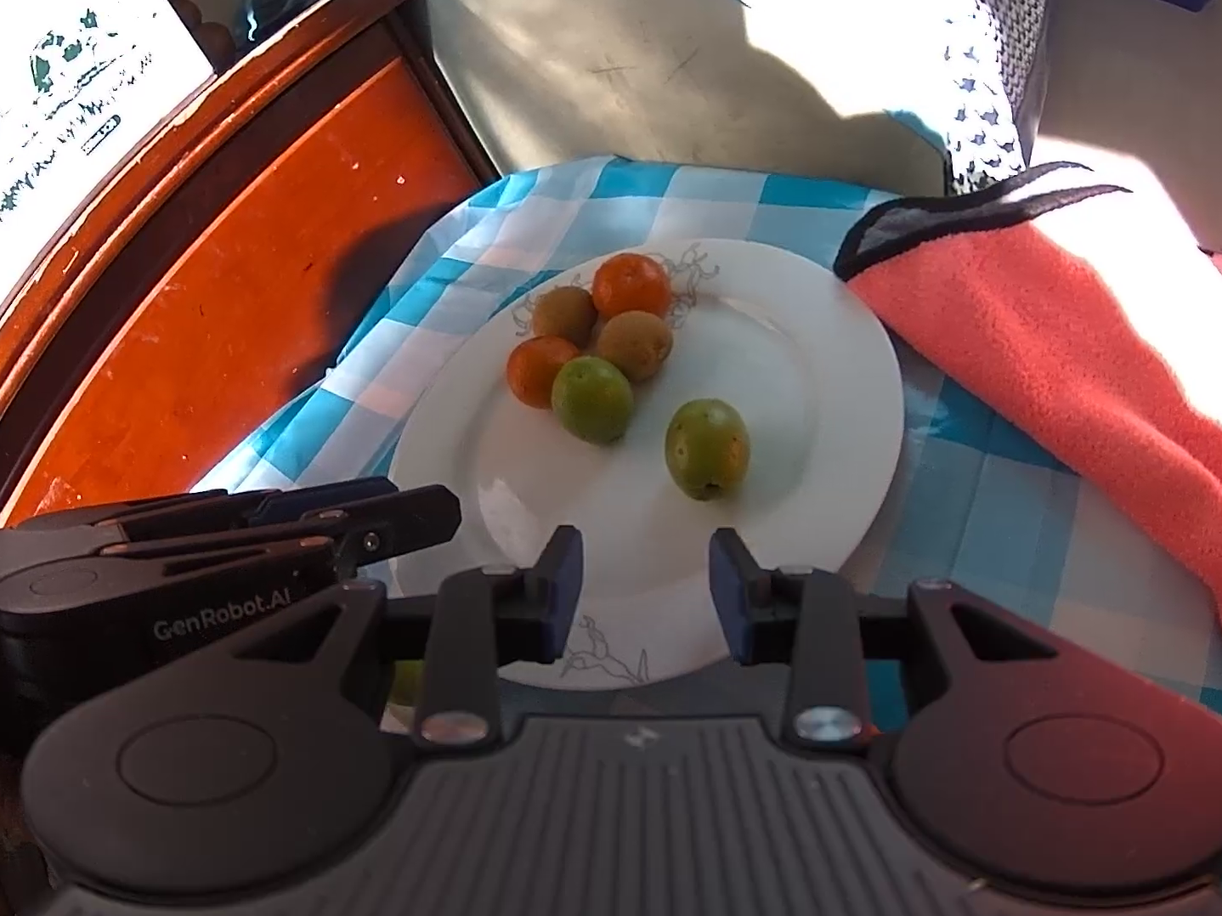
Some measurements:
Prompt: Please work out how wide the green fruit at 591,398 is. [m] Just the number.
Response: 0.031

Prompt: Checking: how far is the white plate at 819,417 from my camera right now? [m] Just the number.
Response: 0.206

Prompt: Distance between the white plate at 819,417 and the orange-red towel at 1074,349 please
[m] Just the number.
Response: 0.092

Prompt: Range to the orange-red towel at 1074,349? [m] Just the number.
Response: 0.172

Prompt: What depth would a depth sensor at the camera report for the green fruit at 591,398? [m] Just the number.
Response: 0.225

